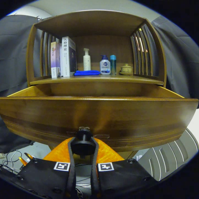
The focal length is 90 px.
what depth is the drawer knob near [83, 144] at Its depth is about 11 centimetres.
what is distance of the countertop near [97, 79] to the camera The camera is 29 centimetres from the countertop near [97, 79].
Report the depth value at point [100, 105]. The camera is 13 centimetres from point [100, 105].
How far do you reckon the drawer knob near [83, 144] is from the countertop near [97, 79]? Just about 23 centimetres.
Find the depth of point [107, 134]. Roughly 14 centimetres.
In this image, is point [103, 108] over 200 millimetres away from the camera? no
